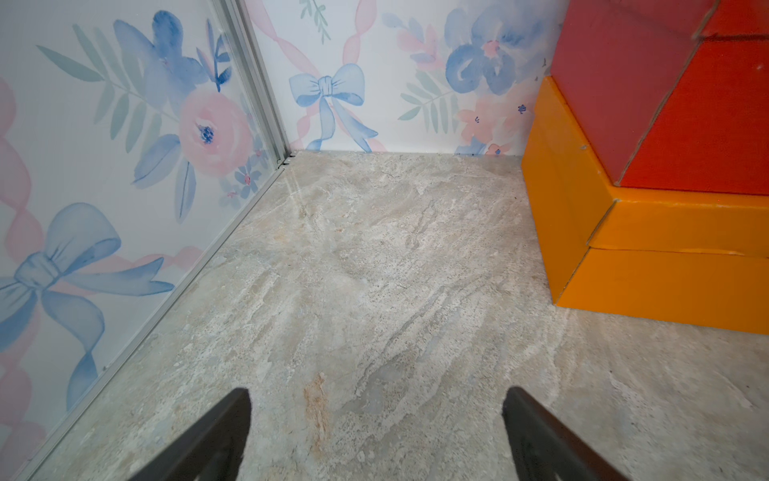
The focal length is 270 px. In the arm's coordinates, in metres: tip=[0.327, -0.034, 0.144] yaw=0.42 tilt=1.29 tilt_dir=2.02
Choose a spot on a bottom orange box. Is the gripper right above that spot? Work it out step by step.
Bottom orange box: pixel (665, 283)
Where the gripper would land: (395, 473)
Error right in the picture ~ 0.212 m
Error up in the picture ~ 0.097 m
Picture right, in the arm's axes = (cos(yaw), sin(yaw)) = (cos(0.42), sin(0.42)) = (0.913, 0.408)
Picture up, in the arm's axes = (-sin(yaw), cos(yaw)) = (-0.408, 0.913)
Move = error right * picture right + error up * picture up = 0.212 * (0.913, 0.408) + 0.097 * (-0.408, 0.913) = (0.154, 0.175) m
Target = tip + move = (0.327, -0.034) + (0.154, 0.175) = (0.481, 0.141) m
Length of the move = sqrt(0.154**2 + 0.175**2) = 0.233 m
Lined up (within 0.02 m)? 0.233 >= 0.02, so no
